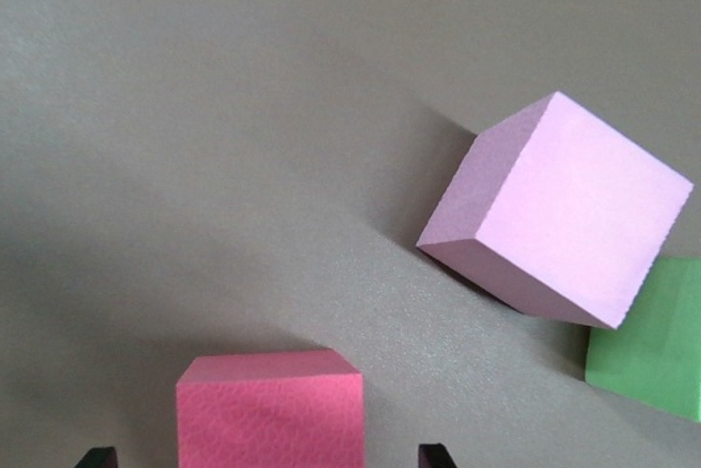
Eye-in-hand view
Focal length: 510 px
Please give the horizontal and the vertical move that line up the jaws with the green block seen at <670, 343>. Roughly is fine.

Correction is 6 inches to the right and 1 inch up.

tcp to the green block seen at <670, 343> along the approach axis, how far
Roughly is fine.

Estimated 1 inch.

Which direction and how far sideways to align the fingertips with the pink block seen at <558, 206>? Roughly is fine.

Best guess: 4 inches to the right.

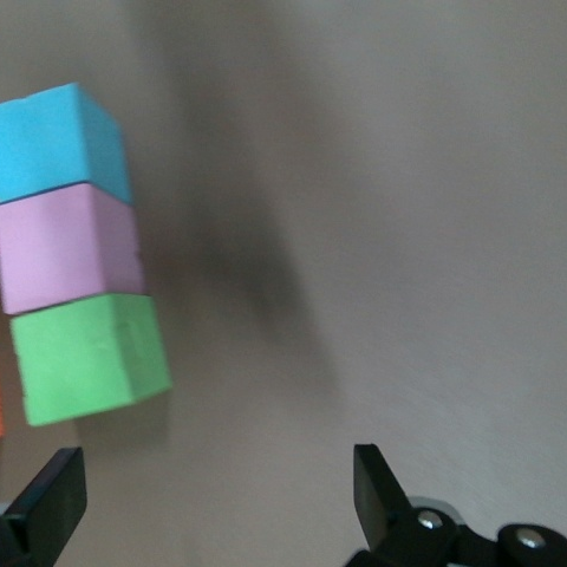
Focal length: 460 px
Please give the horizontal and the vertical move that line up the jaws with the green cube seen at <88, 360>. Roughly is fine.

Correction is 3 inches to the left and 0 inches up.

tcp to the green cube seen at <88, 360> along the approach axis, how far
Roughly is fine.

Estimated 3 inches.

